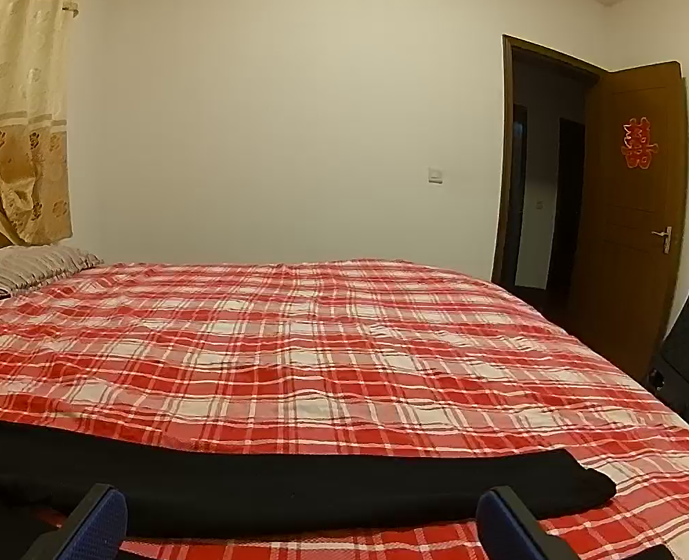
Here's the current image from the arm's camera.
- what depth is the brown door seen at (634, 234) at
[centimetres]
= 224.0
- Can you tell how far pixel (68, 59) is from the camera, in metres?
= 1.632
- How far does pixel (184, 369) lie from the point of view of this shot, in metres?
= 0.629
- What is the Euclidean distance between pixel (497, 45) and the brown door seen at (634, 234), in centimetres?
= 143.4
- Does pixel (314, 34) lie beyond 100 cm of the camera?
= Yes
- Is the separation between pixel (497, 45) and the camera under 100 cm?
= No
